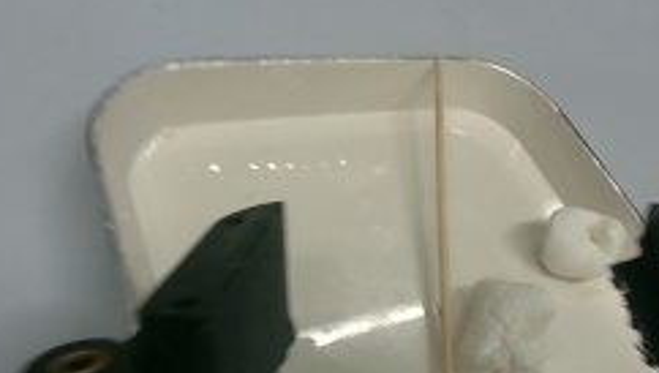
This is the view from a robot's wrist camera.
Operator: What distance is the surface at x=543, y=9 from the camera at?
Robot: 0.292m from the camera.
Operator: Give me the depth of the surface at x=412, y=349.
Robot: 0.148m from the camera.
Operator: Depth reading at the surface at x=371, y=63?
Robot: Roughly 0.194m.
